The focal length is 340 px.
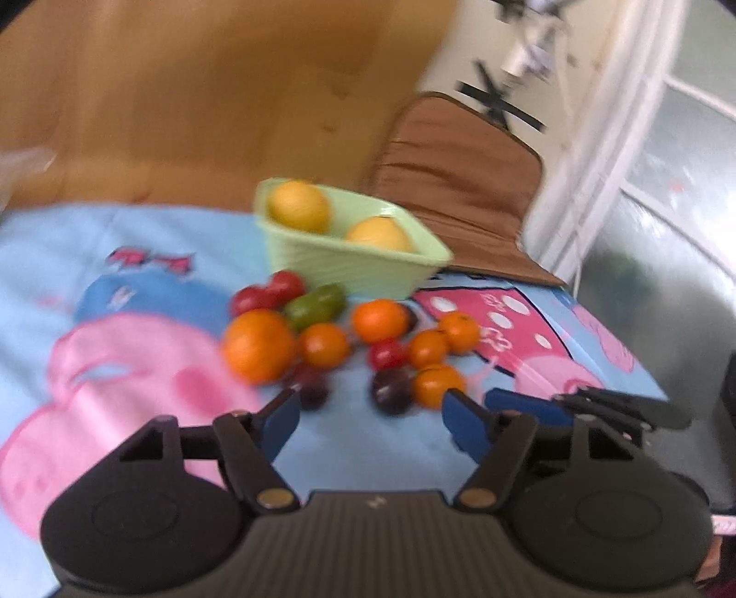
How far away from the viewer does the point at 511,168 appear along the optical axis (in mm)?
555

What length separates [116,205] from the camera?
28.6 cm

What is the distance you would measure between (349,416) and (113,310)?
0.170m

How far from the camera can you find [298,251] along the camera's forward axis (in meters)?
0.245

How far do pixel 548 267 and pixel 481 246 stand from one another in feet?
0.833

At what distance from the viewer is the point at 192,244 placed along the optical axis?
0.902ft

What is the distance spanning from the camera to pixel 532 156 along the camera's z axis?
0.565 metres

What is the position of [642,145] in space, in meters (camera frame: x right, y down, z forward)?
(0.526, -0.340, 0.462)

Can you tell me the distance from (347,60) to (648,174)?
1.900 ft

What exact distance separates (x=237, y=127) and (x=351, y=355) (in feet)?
1.058

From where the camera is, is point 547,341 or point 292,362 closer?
point 292,362

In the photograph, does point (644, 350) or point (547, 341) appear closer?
point (547, 341)

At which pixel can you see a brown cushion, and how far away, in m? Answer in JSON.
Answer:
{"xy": [465, 184], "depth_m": 0.534}

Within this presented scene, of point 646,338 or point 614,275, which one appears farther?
point 614,275

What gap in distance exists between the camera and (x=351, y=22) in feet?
0.963

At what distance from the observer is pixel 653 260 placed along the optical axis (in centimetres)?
48.7

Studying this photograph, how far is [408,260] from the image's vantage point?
268 mm

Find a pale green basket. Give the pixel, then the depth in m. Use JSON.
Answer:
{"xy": [350, 265], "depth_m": 0.264}

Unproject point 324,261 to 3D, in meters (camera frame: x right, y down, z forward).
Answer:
(-0.040, -0.041, 0.256)
